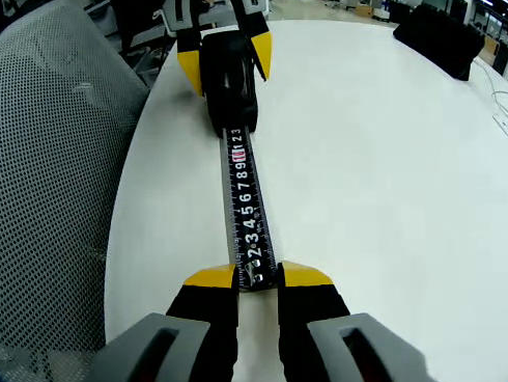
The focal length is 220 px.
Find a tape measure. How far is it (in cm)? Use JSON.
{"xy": [247, 223], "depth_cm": 13.7}
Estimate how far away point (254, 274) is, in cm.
11.4
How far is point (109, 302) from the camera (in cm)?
11.1
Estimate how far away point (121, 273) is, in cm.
12.6
